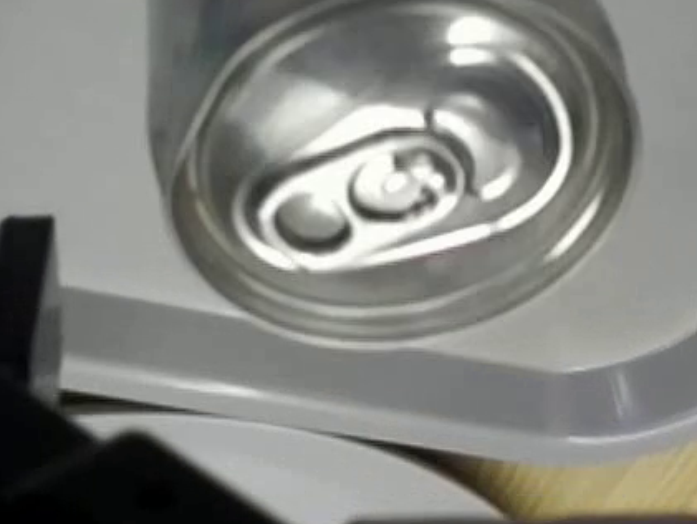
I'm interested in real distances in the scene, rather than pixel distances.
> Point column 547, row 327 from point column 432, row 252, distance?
17.9 cm
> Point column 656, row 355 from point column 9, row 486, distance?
25.7 cm
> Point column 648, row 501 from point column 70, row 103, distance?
21.9 cm
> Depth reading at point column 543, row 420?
33.0 cm
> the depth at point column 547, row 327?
32.0 cm
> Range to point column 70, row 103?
25.3 cm
